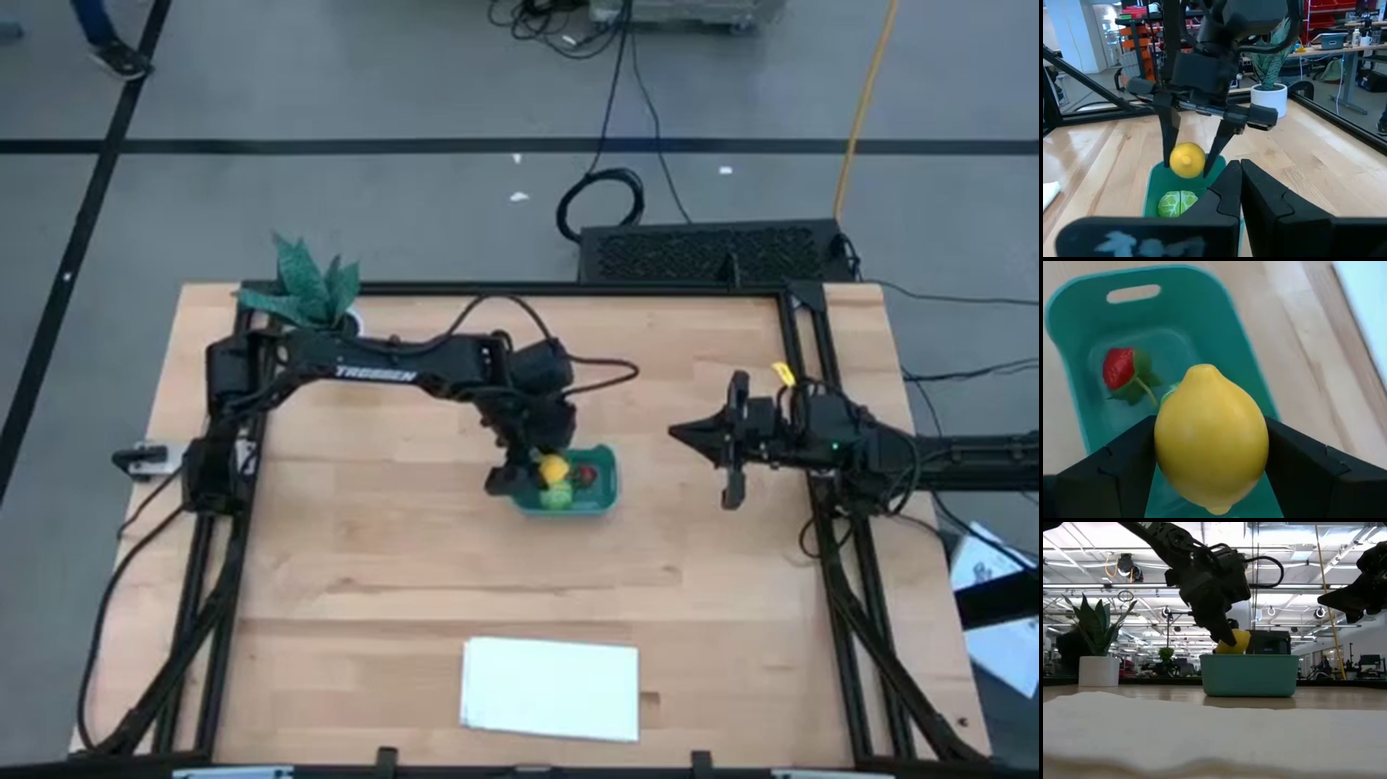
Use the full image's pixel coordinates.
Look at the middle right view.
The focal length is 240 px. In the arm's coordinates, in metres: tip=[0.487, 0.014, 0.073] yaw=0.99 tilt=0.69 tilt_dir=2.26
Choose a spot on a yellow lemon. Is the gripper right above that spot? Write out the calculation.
Yellow lemon: at (1210, 445)
Going straight down, the gripper lands at: (1210, 428)
Error right in the picture ≈ -0.008 m
Error up in the picture ≈ -0.010 m
Picture right, in the arm's axes = (cos(yaw), sin(yaw)) = (cos(0.99), sin(0.99)) = (0.549, 0.836)
Picture up, in the arm's axes = (-sin(yaw), cos(yaw)) = (-0.836, 0.549)
Move = error right × picture right + error up × picture up = -0.008 × (0.549, 0.836) + (-0.010) × (-0.836, 0.549) = (0.004, -0.012) m
Target = tip + move = (0.487, 0.014) + (0.004, -0.012) = (0.491, 0.002) m
Length of the move = √(0.004² + (-0.012)²) = 0.013 m
Lined up (within 0.02 m)? 0.013 < 0.02, so yes
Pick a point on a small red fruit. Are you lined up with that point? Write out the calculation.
Small red fruit: at (1118, 368)
Going straight down, the gripper lands at: (1210, 428)
Error right in the picture ≈ -0.045 m
Error up in the picture ≈ 0.041 m
Picture right, in the arm's axes = (cos(yaw), sin(yaw)) = (cos(0.99), sin(0.99)) = (0.549, 0.836)
Picture up, in the arm's axes = (-sin(yaw), cos(yaw)) = (-0.836, 0.549)
Move = error right × picture right + error up × picture up = -0.045 × (0.549, 0.836) + 0.041 × (-0.836, 0.549) = (-0.059, -0.015) m
Target = tip + move = (0.487, 0.014) + (-0.059, -0.015) = (0.428, -0.001) m
Length of the move = √((-0.059)² + (-0.015)²) = 0.061 m
Lined up (within 0.02 m)? 0.061 ≥ 0.02, so no
